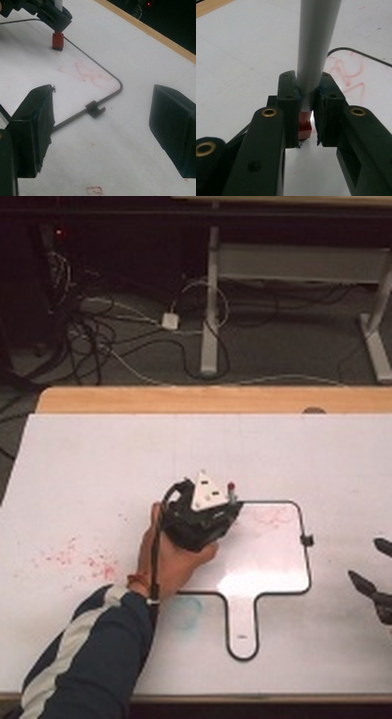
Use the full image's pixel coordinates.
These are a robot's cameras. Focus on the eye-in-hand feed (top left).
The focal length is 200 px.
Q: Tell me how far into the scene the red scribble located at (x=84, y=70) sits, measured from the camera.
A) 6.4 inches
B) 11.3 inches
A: B
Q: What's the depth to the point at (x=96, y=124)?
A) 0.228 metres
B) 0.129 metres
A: A
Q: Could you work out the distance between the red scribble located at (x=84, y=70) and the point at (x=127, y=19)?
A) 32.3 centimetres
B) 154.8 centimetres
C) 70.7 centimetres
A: A
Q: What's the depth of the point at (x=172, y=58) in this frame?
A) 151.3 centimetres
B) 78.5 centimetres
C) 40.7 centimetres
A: C
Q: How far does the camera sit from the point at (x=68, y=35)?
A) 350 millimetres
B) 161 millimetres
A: A
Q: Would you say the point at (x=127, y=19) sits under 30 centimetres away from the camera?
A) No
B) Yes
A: A
